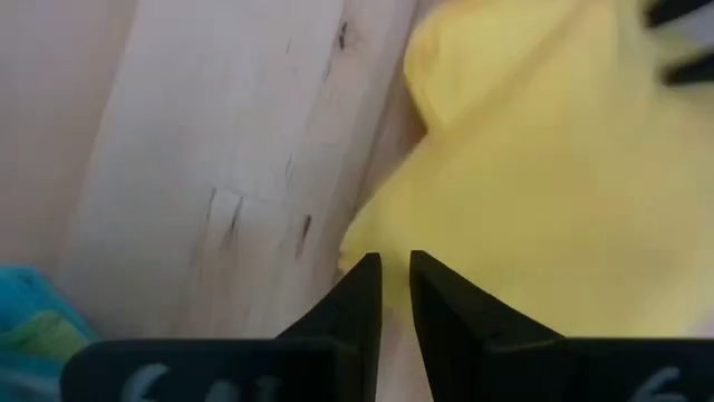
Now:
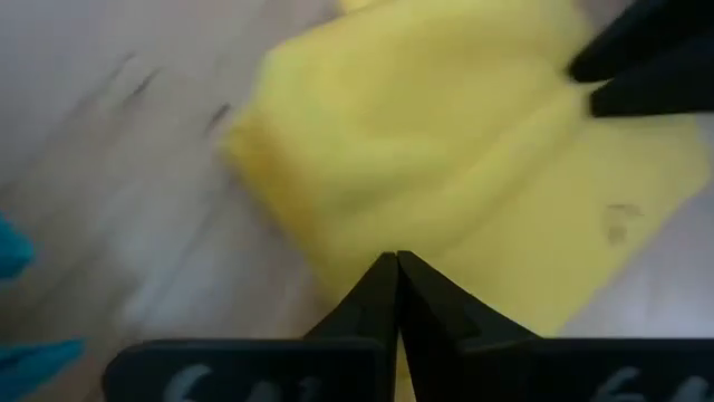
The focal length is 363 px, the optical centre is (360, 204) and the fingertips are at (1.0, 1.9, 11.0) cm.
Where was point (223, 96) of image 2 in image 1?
[305, 208]
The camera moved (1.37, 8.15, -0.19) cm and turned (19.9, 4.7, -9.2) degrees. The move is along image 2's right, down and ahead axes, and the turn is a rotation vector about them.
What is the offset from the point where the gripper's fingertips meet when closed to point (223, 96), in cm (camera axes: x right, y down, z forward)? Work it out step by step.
Match in image 1: (305, 208)
Lens distortion: small
Without the rotation = (305, 208) rotated by (-19.9, -4.7, 9.2) degrees = (259, 328)
Disparity in y = 328 - 96 = 232 px
Pixels from centre = 328 - 204 = 124 px
Depth = (focal length × move down - pixels from centre × move ahead) / disparity = (363 × 8.15 - 124 × (-0.19)) / 232 = (2958.45 - (-23.56)) / 232 = 2982.01 / 232 = 12.9 cm
Right of the camera = (x - centre x) × depth / focal length = (223 - 360) × 12.9 / 363 = -4.9 cm
Down from the camera = (y - centre y) × depth / focal length = (96 - 204) × 12.9 / 363 = -3.8 cm
From the fingertips = (right, down, depth) - fingertips = (-4.9, -3.8, 12.9) - (1.0, 1.9, 11.0) = (-5.9, -5.7, 1.9) cm
Between the fingers? no
